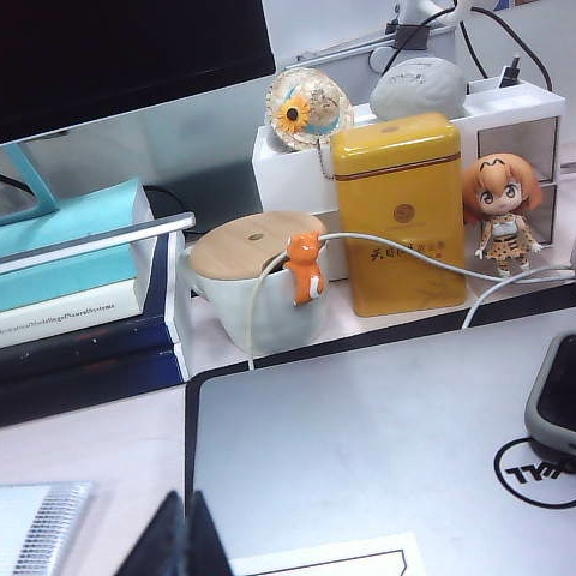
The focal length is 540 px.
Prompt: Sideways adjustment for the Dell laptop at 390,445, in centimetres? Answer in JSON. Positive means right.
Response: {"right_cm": 8.1}

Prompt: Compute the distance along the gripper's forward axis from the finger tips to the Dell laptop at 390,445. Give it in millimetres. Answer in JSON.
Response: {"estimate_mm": 131}

